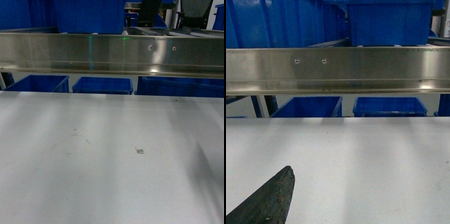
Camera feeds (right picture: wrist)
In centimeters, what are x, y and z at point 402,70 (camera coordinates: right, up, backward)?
(13.4, 8.7, -47.5)

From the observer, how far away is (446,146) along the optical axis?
0.442 meters

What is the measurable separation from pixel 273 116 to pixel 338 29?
564mm

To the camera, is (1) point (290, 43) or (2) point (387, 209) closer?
(2) point (387, 209)

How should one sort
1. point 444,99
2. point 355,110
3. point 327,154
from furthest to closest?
point 355,110 > point 444,99 > point 327,154

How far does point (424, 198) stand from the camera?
0.334m

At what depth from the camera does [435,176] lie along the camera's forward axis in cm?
37.3

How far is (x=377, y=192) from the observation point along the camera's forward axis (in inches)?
14.00

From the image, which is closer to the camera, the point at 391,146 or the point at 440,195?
the point at 440,195

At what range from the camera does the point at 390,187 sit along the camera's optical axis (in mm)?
362

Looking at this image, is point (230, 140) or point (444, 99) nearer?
point (230, 140)

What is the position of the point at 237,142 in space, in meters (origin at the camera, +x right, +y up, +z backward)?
(-0.212, -0.065, -0.526)

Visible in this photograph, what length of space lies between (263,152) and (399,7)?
74.1cm

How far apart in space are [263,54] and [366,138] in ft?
0.896

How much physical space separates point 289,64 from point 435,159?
34.9 cm

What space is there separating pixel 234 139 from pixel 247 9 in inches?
10.56

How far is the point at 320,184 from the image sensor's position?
1.264ft

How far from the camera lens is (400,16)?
0.896 m

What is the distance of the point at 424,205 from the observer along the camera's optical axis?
323mm

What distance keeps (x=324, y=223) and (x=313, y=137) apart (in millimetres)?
225

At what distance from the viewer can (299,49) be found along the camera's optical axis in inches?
18.99

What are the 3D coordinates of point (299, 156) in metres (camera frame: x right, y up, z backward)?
(-0.072, -0.088, -0.459)

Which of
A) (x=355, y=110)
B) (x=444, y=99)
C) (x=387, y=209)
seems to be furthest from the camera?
(x=355, y=110)
